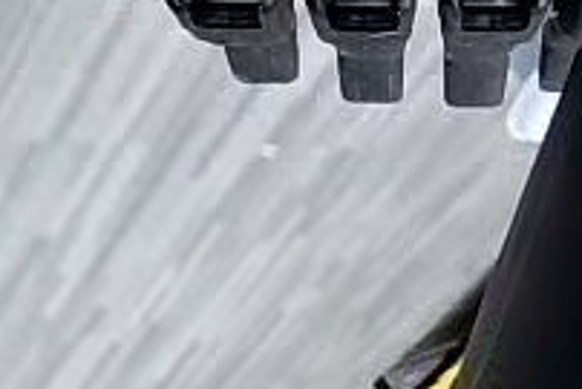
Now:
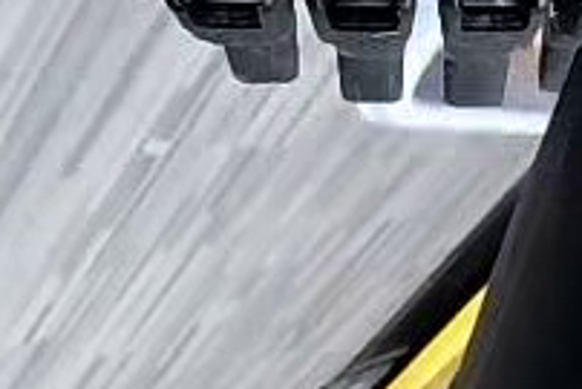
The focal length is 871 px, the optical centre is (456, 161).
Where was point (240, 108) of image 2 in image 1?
[337, 112]
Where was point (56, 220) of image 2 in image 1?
[181, 213]
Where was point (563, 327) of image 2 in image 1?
on the gripper
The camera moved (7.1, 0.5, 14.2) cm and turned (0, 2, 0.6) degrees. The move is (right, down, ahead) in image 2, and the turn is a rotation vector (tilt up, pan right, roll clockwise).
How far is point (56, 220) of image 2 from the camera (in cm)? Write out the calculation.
In image 1: (181, 213)
Lens distortion: small
With the camera's turn undone = (181, 213) rotated by (0, -2, -0.6) degrees = (148, 217)
Parallax in x = 148 - 56 = 92 px
Pixels from centre = 148 - 456 = -308 px
Depth = (focal length · move right - pixels from centre · move ahead) / parallax = (871 · 7.1 - (-308) · 14.2) / 92 = (6184.1 - (-4373.6)) / 92 = 10557.7 / 92 = 114.8 cm
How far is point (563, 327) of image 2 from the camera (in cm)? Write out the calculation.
In image 1: it moves with the camera, so can't triangulate
Estimated depth ≈ 6.6 cm
